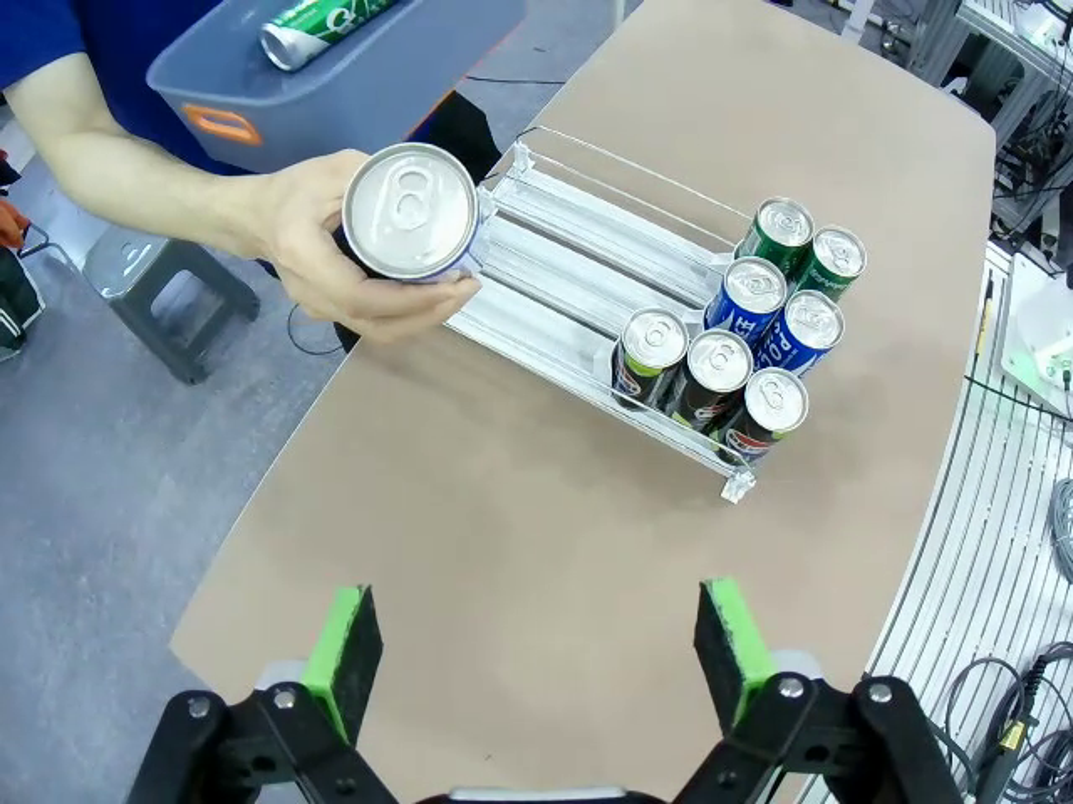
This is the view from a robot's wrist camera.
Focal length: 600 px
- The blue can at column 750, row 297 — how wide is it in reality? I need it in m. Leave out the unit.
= 0.047
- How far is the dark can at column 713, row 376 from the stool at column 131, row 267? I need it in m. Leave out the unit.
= 1.359
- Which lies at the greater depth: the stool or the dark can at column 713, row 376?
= stool
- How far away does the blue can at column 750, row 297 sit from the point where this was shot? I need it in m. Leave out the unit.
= 0.442
